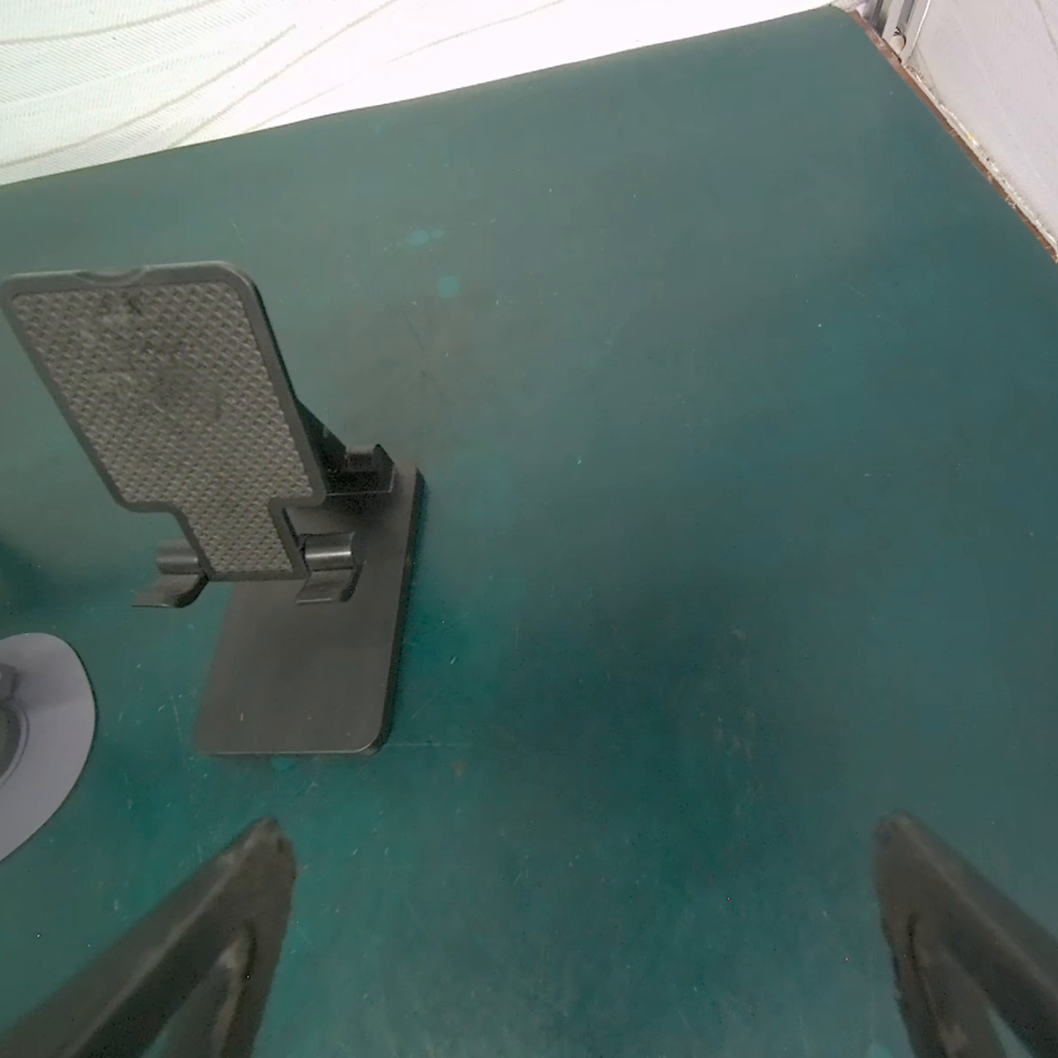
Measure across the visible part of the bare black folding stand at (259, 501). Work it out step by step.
Real size: about 15.4 cm
Endpoints: (155, 266), (369, 748)
Apparent size = sqrt((369 - 155)^2 + (748 - 266)^2) = 527 px
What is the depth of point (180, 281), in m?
0.15
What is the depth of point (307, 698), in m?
0.22
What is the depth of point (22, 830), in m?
0.21
